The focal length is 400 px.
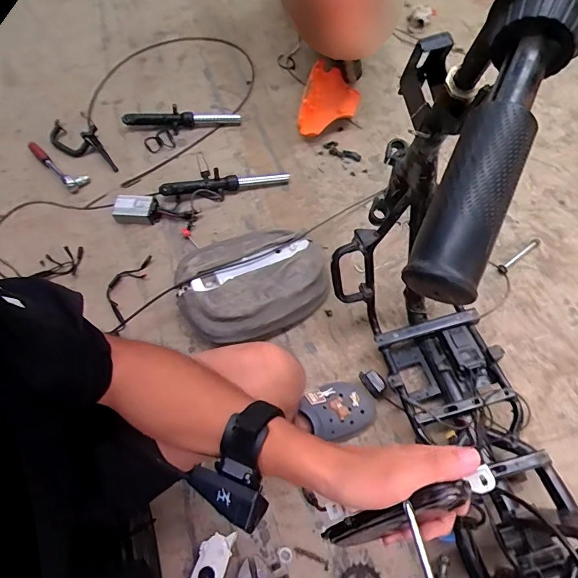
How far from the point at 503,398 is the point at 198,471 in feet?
2.137

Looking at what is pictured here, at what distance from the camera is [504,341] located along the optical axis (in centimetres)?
91.5

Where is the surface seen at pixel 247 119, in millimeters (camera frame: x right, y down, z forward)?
(-119, -485, 1143)

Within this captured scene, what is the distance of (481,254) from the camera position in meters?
0.189

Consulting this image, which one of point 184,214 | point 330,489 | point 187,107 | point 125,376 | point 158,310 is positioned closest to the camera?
point 330,489

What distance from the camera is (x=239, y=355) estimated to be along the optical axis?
42.8 cm

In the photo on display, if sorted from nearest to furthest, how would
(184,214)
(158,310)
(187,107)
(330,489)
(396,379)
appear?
(330,489)
(396,379)
(158,310)
(184,214)
(187,107)

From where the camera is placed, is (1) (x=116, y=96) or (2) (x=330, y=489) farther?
(1) (x=116, y=96)

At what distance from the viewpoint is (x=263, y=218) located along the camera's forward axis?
103.2 centimetres

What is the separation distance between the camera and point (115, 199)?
1008 mm

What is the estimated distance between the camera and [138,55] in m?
1.172

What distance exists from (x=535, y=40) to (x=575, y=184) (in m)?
1.157

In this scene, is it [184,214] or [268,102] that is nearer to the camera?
[184,214]

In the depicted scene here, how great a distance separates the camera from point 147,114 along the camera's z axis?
1.072 m

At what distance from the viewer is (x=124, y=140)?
1092 millimetres

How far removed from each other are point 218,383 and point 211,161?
84.8cm

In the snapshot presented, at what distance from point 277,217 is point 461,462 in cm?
84.3

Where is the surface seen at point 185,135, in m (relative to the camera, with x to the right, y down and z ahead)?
(-0.287, -0.425, 1.102)

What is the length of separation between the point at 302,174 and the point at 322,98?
0.294 metres

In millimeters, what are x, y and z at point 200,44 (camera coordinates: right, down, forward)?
(-264, -730, 1190)

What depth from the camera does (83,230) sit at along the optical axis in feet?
3.300

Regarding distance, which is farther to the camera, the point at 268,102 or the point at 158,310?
the point at 268,102

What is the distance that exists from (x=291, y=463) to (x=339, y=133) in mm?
1043
